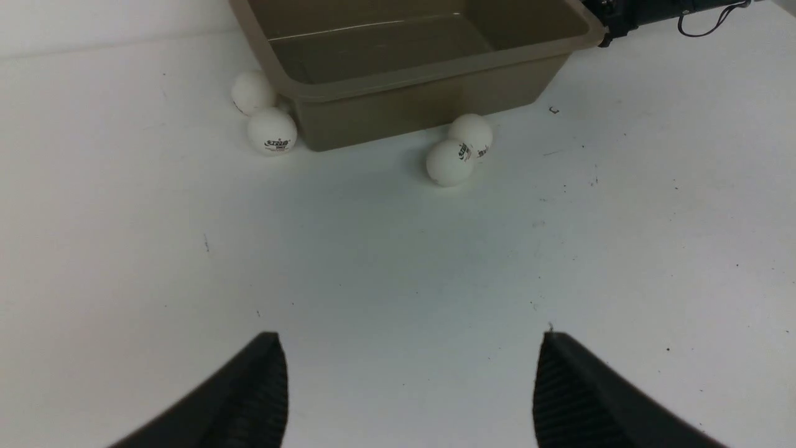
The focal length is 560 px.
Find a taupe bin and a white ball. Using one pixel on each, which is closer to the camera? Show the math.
Taupe bin: at (410, 44), depth: about 60.1 cm
White ball: at (272, 131), depth: about 44.7 cm
Depths: 44.7 < 60.1
Answer: white ball
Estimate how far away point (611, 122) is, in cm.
56.9
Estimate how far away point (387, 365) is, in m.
0.370
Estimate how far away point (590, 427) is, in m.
0.091
